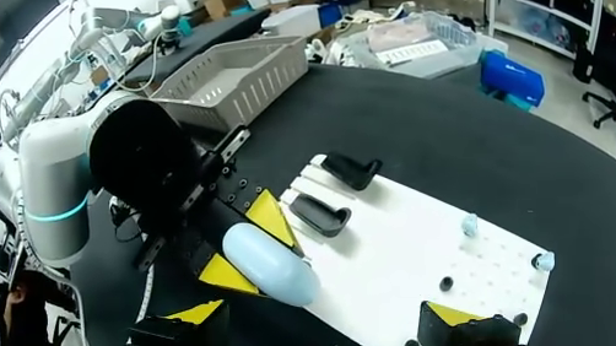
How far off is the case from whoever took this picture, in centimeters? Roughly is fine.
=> 11 centimeters
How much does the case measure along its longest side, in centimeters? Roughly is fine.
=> 5 centimeters
